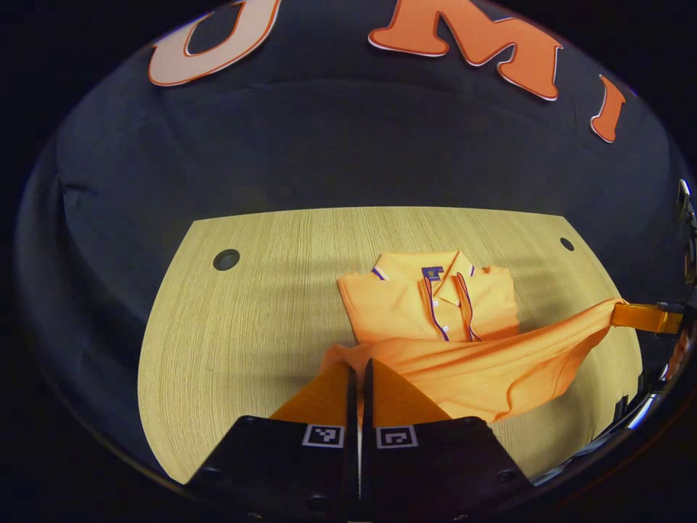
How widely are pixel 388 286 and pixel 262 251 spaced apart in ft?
0.830

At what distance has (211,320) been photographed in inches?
12.39

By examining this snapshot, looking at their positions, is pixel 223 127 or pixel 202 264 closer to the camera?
pixel 223 127

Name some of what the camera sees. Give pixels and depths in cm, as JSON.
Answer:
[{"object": "wooden table", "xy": [237, 341], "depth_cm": 29.2}, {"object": "orange polo shirt", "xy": [429, 301], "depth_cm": 32.7}]

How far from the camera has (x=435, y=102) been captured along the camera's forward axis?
285 mm

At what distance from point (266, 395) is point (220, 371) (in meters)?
0.079

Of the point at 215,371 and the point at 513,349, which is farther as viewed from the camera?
the point at 215,371

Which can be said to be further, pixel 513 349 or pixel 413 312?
pixel 413 312

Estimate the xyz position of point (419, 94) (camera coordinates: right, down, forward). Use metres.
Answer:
(0.112, -0.315, 0.276)

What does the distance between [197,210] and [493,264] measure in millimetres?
693

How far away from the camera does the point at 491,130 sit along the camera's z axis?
0.318 meters

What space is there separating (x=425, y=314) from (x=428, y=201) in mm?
324

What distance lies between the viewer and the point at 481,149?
0.366 m

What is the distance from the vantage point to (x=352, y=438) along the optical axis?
0.207ft

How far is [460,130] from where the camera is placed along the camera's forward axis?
33.2cm

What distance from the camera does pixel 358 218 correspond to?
1.690 feet

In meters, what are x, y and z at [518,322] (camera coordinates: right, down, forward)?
(0.286, 0.117, 0.302)

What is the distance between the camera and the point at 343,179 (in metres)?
0.452
